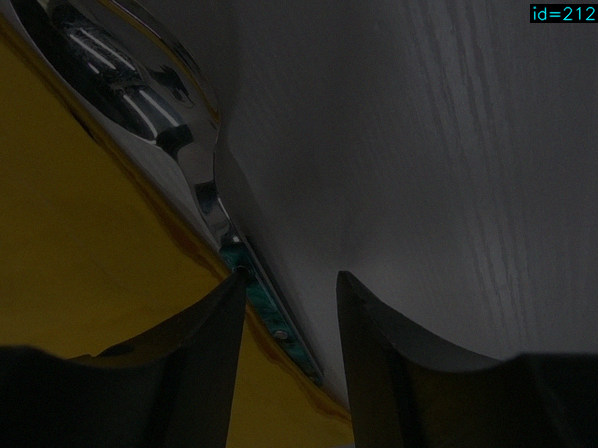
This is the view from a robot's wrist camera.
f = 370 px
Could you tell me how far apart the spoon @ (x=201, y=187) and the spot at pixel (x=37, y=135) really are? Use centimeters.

Just about 5.9 centimeters.

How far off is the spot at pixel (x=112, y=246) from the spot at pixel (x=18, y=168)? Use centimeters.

approx 4.5 centimeters

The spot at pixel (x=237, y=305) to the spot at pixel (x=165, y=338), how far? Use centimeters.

They're about 4.3 centimeters apart.

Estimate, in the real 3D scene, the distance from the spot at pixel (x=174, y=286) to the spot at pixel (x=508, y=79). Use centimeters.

Close to 15.2 centimeters.

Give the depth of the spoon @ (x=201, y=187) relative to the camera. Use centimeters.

Roughly 12.9 centimeters.

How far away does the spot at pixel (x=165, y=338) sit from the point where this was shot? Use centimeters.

Somewhere near 8.1 centimeters.

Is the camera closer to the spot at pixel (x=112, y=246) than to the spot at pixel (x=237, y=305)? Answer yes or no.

no

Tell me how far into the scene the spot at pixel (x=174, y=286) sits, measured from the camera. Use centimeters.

Around 16.9 centimeters.

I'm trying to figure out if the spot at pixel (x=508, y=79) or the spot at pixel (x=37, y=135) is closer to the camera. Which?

Pretty sure it's the spot at pixel (x=508, y=79).

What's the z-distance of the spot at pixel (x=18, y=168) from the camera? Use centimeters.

The camera is 13.5 centimeters from the spot at pixel (x=18, y=168).

